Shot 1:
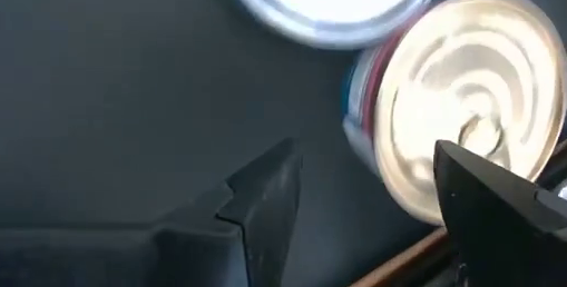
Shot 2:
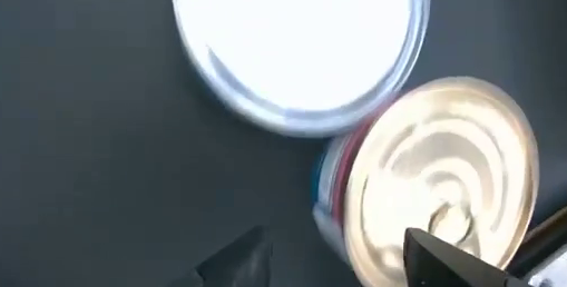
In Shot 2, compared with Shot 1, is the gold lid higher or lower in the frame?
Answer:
lower
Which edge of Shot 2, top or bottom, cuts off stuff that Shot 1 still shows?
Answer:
bottom
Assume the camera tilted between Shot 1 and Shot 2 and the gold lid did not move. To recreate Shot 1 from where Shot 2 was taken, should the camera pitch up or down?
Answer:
down
